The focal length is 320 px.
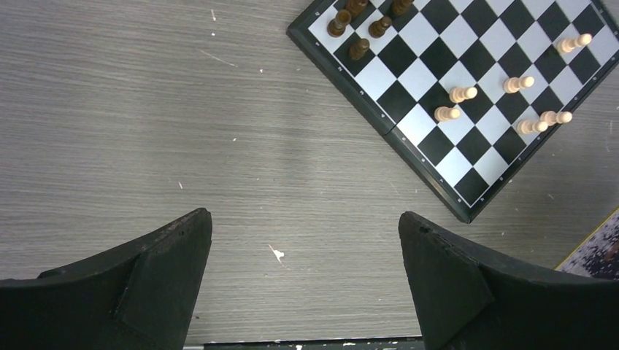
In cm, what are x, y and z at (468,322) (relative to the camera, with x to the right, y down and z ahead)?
(4.2, 3.9, 8.3)

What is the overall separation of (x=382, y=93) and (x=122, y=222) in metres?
0.285

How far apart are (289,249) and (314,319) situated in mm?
87

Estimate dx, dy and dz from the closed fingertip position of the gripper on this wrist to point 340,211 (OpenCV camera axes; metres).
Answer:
(0.036, 0.019, 0.190)

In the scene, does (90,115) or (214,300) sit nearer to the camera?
(90,115)

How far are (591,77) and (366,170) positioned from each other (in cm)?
27.8

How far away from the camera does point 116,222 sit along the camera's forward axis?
0.304 m

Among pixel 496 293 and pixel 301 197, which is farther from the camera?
pixel 301 197

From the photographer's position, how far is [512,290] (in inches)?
2.56

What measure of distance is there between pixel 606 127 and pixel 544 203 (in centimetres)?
12.2

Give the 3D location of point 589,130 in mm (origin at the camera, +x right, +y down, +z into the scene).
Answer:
(341, -56, 379)

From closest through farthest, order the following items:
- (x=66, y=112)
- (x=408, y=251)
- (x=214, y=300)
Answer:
(x=408, y=251)
(x=66, y=112)
(x=214, y=300)

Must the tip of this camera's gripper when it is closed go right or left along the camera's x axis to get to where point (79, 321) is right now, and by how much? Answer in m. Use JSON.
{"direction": "left", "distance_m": 0.045}

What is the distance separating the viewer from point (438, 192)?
1.126ft

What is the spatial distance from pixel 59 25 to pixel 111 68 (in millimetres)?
54

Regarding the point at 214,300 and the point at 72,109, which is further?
the point at 214,300

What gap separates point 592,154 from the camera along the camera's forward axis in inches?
15.10

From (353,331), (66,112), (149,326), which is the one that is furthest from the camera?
(353,331)

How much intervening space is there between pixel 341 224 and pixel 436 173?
116mm

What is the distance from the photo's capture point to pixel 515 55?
33.4 centimetres

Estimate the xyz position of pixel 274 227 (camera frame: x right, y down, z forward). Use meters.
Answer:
(-0.036, 0.052, 0.330)

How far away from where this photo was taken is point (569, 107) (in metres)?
0.353

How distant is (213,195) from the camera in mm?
316

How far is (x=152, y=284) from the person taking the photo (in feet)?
0.305

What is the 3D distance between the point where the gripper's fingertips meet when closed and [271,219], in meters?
0.185

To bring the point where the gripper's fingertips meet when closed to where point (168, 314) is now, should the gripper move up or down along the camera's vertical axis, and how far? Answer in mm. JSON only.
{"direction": "down", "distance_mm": 28}

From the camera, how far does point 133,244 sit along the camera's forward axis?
0.097 meters
